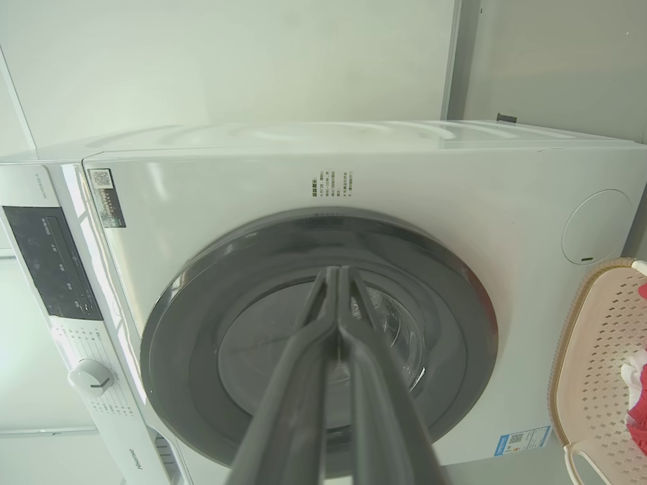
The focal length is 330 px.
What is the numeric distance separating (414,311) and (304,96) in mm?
770

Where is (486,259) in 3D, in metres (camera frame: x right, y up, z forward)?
(0.225, -0.023, 0.440)

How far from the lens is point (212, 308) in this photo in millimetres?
441

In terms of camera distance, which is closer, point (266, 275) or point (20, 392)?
point (266, 275)

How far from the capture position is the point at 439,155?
15.56 inches

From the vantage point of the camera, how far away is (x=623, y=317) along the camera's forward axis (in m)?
0.387

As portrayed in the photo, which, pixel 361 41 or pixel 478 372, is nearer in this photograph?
pixel 478 372

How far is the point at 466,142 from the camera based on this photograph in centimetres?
44.3

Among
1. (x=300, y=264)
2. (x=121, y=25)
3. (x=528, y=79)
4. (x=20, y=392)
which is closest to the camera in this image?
(x=300, y=264)

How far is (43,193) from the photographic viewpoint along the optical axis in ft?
1.511

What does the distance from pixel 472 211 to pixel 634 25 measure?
0.395 meters

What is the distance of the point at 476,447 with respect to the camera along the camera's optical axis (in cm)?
57.2

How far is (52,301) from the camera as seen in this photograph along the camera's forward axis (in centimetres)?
51.9

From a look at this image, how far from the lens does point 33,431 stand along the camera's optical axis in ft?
4.255

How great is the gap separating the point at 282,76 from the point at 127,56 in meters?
0.402

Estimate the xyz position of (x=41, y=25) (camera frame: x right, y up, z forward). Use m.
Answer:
(-0.715, 0.550, 0.904)

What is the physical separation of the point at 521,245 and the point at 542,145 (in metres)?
0.131

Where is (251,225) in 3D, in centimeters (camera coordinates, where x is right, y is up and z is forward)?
(-8.5, 2.0, 40.8)

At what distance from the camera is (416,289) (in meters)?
0.427

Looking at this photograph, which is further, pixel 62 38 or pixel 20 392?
pixel 20 392

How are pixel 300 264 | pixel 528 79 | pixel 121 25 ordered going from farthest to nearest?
pixel 121 25
pixel 528 79
pixel 300 264

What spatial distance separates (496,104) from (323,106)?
47.9 centimetres

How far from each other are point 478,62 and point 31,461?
2225 mm
